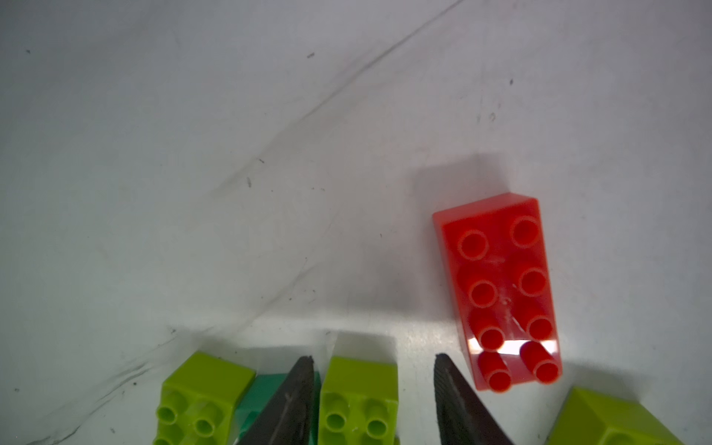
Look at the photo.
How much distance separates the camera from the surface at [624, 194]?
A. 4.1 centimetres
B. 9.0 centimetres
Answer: B.
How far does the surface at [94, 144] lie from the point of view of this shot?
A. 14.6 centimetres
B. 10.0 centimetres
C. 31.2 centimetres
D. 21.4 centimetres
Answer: B.
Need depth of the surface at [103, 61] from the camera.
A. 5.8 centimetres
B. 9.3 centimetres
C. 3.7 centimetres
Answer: B.
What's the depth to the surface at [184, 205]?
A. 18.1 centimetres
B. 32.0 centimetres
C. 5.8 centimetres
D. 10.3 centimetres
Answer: D.
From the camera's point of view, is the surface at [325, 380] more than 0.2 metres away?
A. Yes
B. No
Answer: B.
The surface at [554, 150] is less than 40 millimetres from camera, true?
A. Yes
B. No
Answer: B.
